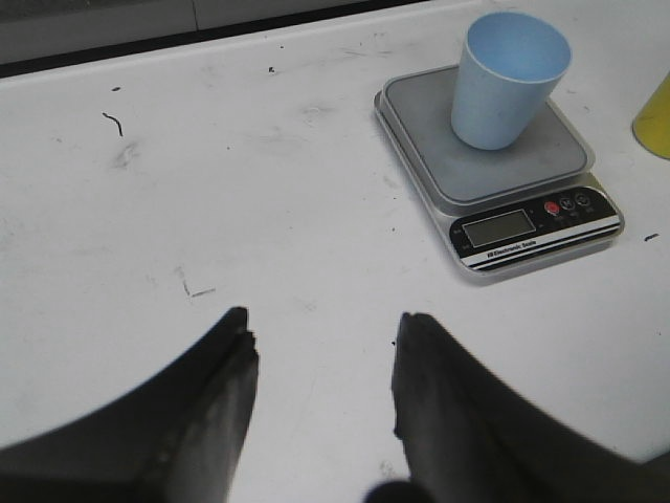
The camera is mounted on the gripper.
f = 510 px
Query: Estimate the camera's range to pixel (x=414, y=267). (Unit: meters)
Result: 0.397
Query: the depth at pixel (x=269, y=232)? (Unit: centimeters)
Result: 40.7
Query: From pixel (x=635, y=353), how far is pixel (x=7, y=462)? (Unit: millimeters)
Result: 405
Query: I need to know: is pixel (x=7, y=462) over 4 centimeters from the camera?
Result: Yes.
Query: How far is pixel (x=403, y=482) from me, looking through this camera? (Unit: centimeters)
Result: 9.2
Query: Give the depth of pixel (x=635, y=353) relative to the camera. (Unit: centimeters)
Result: 37.0
